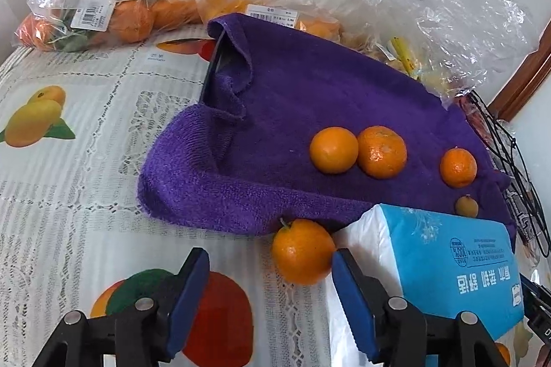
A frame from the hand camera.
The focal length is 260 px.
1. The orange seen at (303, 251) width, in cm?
3.1
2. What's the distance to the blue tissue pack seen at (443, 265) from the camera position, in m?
0.095
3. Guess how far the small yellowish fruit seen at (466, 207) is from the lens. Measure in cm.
19.9
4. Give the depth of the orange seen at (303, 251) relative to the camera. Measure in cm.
11.7
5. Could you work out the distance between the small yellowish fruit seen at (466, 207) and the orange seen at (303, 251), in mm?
195
